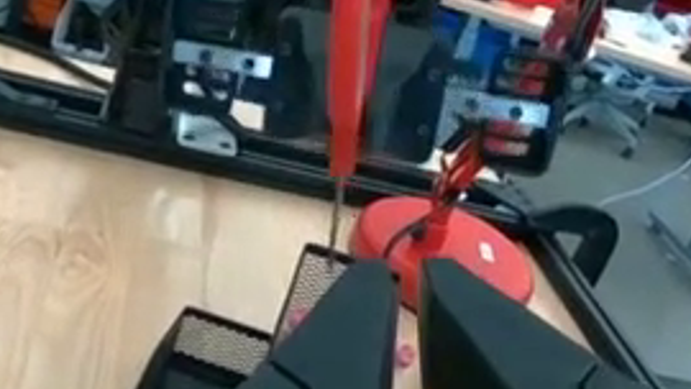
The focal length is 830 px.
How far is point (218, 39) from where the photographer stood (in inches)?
15.22

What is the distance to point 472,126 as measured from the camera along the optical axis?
0.38 m

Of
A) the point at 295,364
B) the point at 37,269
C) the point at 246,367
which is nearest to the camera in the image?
the point at 295,364

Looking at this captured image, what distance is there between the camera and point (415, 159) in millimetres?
374

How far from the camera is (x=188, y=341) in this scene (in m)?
0.45

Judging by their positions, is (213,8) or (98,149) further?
(98,149)

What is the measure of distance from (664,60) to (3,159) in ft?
7.27

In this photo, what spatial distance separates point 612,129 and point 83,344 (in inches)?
153.71

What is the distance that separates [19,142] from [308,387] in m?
0.62

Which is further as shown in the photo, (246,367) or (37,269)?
(37,269)

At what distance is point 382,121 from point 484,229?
35.6 cm

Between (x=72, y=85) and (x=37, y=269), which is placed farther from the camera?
(x=72, y=85)

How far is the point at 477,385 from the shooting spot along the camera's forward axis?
0.252 feet

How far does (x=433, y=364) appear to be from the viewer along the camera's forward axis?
93mm

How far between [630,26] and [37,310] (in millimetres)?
2425

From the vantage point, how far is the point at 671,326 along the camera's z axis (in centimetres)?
260.1

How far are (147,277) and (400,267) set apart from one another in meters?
0.18

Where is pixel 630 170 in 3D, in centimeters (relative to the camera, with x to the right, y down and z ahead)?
(127.7, -11.2, 375.2)

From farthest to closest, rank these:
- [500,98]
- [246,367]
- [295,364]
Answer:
[246,367], [500,98], [295,364]

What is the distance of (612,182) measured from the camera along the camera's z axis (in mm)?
3541

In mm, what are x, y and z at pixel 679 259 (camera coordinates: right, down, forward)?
(1204, 233, 3040)

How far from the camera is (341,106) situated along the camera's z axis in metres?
0.31

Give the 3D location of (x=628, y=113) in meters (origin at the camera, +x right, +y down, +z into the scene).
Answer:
(1.361, -0.392, 4.021)
